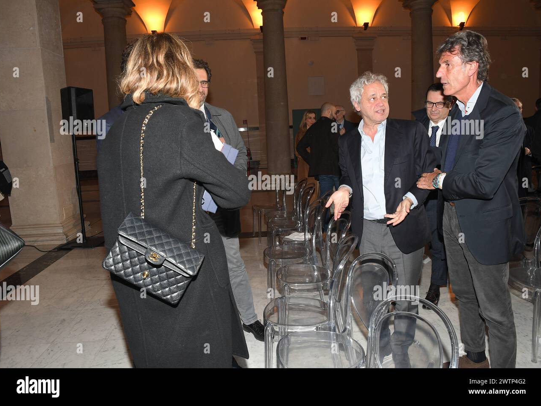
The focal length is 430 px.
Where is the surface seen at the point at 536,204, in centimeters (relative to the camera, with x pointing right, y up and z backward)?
(227, -2, -367)

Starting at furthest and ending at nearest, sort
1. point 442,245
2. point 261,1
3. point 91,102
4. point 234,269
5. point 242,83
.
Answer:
point 242,83 → point 261,1 → point 91,102 → point 442,245 → point 234,269

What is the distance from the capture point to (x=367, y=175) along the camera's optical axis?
2579mm

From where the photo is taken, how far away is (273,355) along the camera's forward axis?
230cm

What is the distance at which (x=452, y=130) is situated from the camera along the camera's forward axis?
7.48ft

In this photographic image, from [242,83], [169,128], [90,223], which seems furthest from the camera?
[242,83]

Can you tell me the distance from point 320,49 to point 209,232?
13785mm

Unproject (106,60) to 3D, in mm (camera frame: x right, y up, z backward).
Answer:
(-3844, 3323, -10045)

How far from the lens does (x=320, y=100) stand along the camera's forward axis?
14373 mm

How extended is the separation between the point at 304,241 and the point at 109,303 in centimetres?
189

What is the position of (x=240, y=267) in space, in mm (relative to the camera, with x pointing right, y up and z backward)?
(-206, -447, -2979)

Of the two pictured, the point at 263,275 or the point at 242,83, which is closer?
the point at 263,275

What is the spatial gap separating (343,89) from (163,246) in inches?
547

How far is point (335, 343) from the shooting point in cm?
203

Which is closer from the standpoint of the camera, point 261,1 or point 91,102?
point 91,102

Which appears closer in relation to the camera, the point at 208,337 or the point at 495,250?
the point at 208,337

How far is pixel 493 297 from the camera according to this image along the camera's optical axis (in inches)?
85.7

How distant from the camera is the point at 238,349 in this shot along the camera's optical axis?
180cm

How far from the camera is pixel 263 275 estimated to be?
459 centimetres

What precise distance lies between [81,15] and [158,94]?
14767 millimetres

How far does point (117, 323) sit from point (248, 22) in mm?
12477

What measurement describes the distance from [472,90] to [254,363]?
6.83 feet

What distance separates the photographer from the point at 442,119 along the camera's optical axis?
12.1 feet
